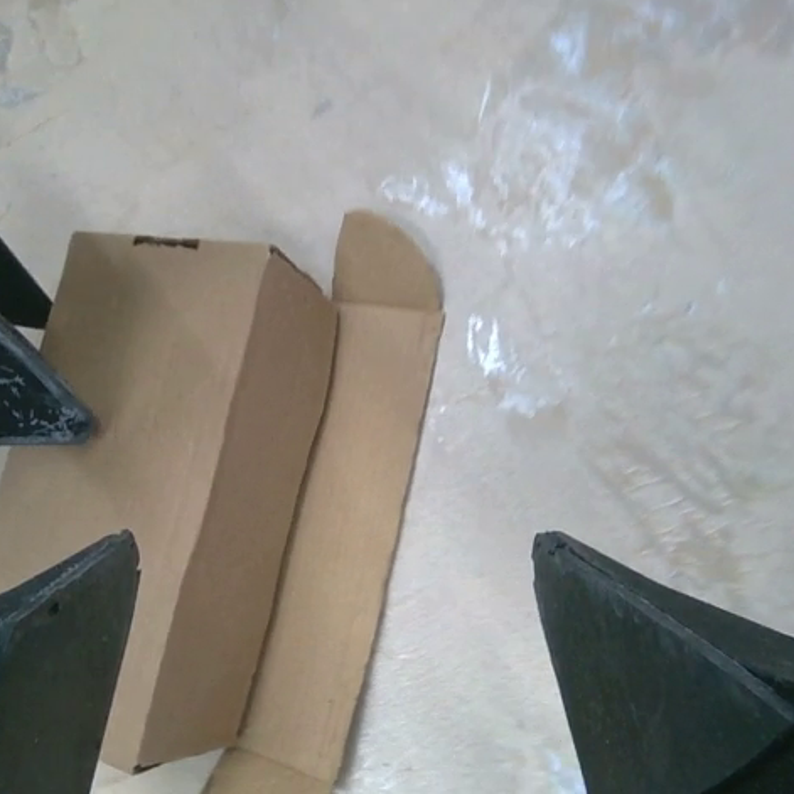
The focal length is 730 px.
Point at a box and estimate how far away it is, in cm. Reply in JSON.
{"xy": [225, 364], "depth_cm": 25.5}
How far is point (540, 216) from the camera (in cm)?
28.5
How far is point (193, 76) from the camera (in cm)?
36.5
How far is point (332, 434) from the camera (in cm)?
29.2
